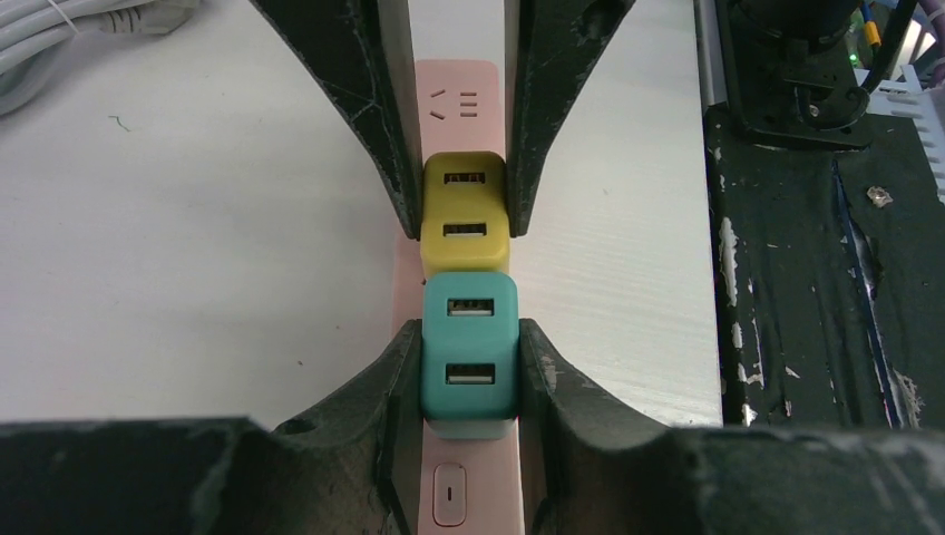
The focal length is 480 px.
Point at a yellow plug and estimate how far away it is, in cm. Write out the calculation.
Location: (464, 229)
Edge pixels: (423, 216), (506, 212)
Span in the image = sqrt((506 - 423)^2 + (216 - 212)^2) = 83 px
Actual span: about 2.4 cm
Distance from the camera = focal length * actual span / span in the image = 480 * 2.4 / 83 = 13.9 cm
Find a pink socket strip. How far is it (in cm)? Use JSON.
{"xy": [457, 83], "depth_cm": 22.8}
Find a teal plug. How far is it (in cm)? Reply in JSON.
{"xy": [470, 300], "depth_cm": 12.9}
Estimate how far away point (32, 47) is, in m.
0.230
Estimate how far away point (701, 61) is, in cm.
29.5
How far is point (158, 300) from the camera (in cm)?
20.6
